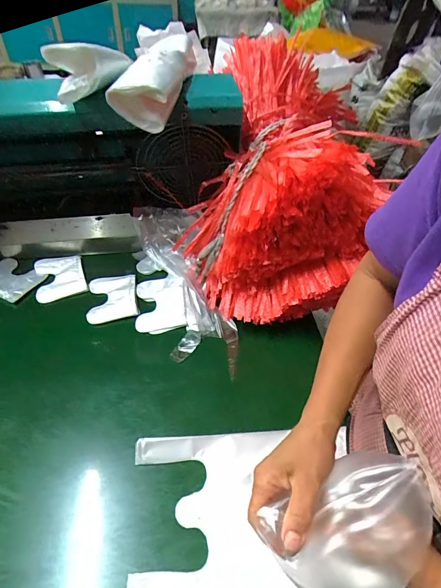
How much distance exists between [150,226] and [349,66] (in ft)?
4.39

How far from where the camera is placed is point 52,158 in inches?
24.78

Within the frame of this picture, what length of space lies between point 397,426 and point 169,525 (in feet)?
1.08

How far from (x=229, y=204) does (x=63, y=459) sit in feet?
1.60

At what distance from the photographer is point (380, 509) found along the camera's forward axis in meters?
0.28

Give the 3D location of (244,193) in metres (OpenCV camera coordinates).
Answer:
(0.041, -0.173, 0.588)

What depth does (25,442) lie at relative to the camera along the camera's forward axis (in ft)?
1.68

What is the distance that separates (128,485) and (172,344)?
0.24 m

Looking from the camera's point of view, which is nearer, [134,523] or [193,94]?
[134,523]

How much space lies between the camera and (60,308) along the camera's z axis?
679 mm

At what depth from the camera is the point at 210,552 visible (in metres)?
0.43

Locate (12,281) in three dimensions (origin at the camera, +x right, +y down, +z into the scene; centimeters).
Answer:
(-43.6, -2.7, 71.5)

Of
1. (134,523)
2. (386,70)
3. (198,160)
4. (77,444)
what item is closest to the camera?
(134,523)

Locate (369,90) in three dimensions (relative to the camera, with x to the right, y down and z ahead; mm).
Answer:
(751, -1024, 1716)

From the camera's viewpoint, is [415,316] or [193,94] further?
[193,94]

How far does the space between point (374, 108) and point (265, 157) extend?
1499 millimetres

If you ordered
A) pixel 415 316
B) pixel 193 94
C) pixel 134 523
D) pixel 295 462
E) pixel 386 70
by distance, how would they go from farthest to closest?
pixel 386 70 → pixel 193 94 → pixel 134 523 → pixel 295 462 → pixel 415 316

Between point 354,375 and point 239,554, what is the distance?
0.28 meters

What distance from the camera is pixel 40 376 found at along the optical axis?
0.59 m

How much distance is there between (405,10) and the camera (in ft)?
4.89

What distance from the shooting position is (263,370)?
0.60 metres

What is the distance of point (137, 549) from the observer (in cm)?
43.2

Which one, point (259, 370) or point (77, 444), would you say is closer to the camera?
point (77, 444)
